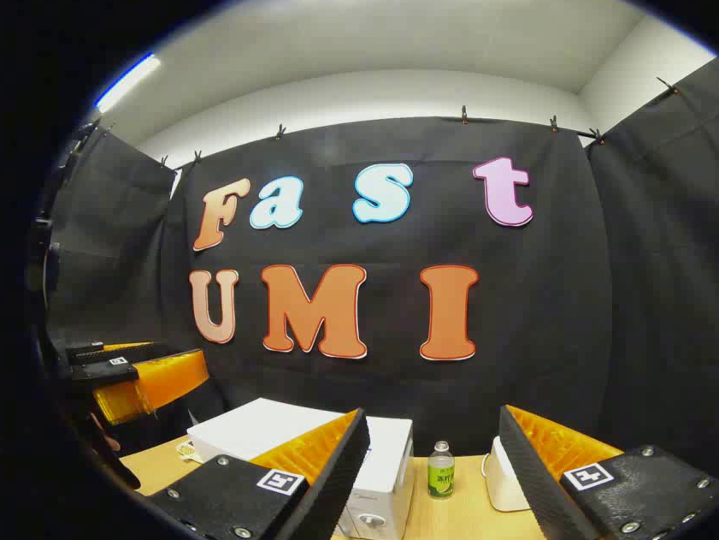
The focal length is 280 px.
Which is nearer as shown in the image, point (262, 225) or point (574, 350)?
point (574, 350)

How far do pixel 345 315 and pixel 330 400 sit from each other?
1.055ft

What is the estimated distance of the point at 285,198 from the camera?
0.927 meters

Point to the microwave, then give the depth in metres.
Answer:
[384,481], 0.298 metres

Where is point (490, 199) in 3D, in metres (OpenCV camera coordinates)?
(0.414, -0.271, 0.798)

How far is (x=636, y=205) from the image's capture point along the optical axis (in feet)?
1.769

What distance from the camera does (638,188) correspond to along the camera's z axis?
20.71 inches

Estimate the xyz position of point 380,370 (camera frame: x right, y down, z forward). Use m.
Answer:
(0.053, 0.340, 0.774)

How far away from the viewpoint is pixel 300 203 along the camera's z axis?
3.061 ft

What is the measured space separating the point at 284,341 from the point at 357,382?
0.900 ft

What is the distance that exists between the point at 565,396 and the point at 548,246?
0.563 metres

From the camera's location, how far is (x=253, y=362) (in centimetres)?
82.1

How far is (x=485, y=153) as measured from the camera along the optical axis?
0.840m

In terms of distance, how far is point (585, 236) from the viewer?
2.258 feet

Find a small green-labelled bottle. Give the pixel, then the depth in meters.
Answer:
[440,472], 0.411 meters

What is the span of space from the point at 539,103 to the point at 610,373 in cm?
147.2

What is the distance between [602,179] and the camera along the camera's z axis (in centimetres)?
71.5

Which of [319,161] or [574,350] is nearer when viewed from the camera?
[574,350]

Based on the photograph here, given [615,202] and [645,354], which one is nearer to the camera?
[645,354]
